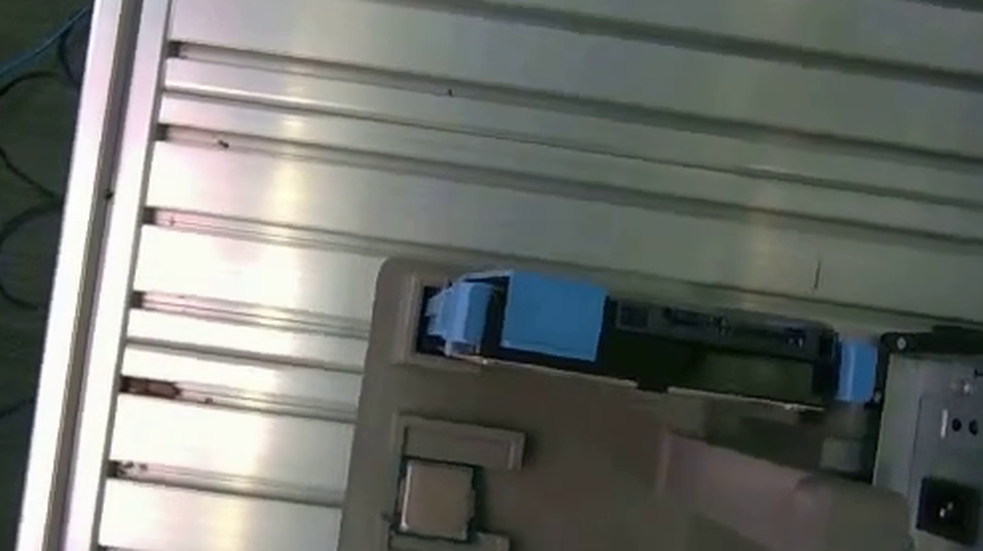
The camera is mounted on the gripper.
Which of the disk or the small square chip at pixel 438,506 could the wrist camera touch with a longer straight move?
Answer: the small square chip
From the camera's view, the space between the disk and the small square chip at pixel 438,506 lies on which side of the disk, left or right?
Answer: left
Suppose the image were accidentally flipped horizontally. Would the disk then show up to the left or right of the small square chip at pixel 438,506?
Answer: left
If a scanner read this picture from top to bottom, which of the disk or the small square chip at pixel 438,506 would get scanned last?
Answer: the small square chip
